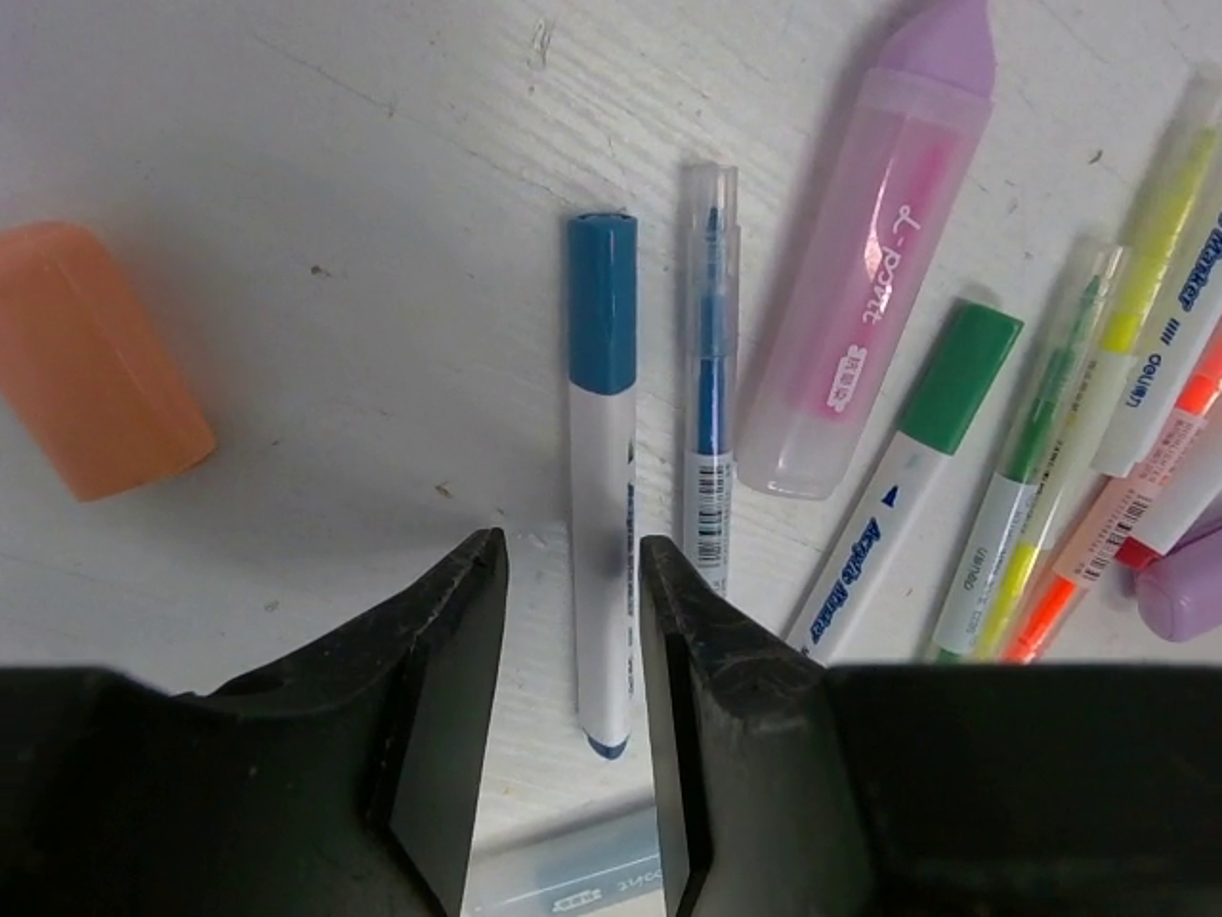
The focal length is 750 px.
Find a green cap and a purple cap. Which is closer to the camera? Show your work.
Green cap: at (978, 339), depth: about 15.2 cm
Purple cap: at (1177, 587), depth: about 19.0 cm
Comparison: 15.2 < 19.0
Answer: green cap
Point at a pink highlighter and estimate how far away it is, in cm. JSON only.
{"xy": [923, 113], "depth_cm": 12.5}
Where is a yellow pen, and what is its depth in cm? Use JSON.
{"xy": [1177, 186], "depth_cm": 15.3}
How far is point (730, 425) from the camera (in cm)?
14.9
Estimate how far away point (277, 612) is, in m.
0.153
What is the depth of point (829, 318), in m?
0.138
